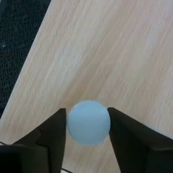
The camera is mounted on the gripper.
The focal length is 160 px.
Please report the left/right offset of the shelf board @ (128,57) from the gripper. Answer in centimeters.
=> 4.5 centimeters to the right
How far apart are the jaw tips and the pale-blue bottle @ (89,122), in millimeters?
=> 21 millimeters
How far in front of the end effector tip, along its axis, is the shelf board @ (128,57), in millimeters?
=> 58 millimeters
